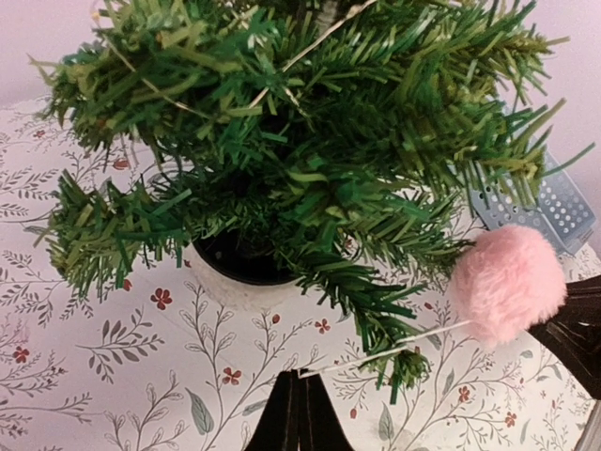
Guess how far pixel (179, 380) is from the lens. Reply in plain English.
The distance between the lens and pixel (179, 380) is 7.7in.

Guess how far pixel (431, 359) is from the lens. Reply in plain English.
The distance between the lens and pixel (431, 359) is 10.0in.

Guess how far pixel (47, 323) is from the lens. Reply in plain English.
The distance between the lens and pixel (47, 323) is 7.3in.

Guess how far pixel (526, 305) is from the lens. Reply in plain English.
The distance between the lens and pixel (526, 305) is 4.2in.

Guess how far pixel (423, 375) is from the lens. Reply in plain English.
The distance between the lens and pixel (423, 375) is 9.6in.

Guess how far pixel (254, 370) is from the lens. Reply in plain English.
The distance between the lens and pixel (254, 370) is 8.5in.

